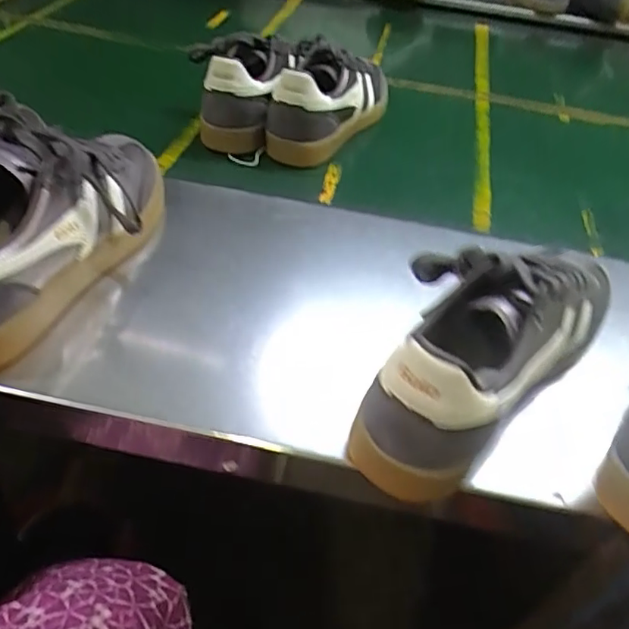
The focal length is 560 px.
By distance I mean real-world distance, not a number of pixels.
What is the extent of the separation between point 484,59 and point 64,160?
72.1 cm

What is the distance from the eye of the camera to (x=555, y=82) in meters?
1.04

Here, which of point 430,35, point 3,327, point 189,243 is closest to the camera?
point 3,327

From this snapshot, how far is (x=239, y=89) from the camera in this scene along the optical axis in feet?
1.89

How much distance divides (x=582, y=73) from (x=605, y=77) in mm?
46

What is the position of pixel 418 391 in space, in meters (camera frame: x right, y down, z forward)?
(0.050, 0.037, 0.268)

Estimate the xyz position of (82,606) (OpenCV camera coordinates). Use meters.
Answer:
(-0.167, 0.210, 0.404)

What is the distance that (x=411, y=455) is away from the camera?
291 millimetres

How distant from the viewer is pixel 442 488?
304 millimetres

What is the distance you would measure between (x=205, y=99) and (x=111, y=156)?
7.86 inches

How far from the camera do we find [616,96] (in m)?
1.07

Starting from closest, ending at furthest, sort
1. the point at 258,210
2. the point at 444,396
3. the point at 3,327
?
the point at 444,396 → the point at 3,327 → the point at 258,210

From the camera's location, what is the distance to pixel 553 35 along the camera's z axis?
3.249ft

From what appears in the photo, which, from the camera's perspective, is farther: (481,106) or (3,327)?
(481,106)

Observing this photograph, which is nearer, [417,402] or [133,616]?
[417,402]

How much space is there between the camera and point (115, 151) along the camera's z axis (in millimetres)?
472

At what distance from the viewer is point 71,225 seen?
383 mm

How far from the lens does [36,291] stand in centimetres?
36.3

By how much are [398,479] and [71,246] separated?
0.877ft

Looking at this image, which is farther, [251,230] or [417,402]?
[251,230]

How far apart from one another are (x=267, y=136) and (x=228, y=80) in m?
0.07

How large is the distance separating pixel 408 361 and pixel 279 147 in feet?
1.34

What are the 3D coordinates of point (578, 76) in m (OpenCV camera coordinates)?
(0.490, -0.441, 1.041)
